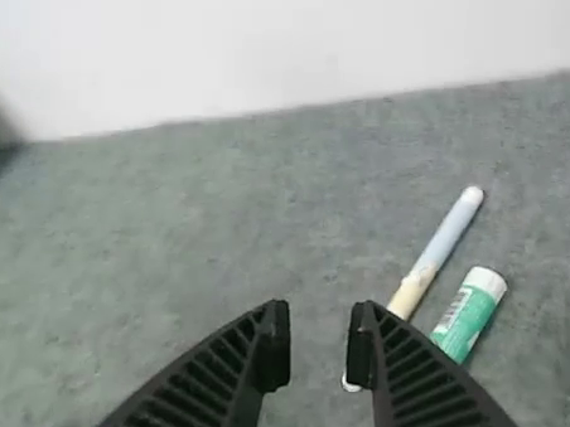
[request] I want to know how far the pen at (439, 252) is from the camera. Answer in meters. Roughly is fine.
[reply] around 0.32 m
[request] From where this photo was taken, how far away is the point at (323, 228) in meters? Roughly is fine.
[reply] around 0.37 m
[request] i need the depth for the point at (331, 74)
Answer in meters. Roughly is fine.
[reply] around 0.45 m
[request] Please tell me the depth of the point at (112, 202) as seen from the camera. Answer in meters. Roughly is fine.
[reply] around 0.48 m
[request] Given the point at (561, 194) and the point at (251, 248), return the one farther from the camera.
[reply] the point at (251, 248)
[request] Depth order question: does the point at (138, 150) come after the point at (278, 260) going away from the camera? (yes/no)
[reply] yes
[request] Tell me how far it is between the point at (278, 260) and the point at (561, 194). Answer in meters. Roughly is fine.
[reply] around 0.18 m
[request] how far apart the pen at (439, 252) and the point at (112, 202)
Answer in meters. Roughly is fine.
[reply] around 0.28 m
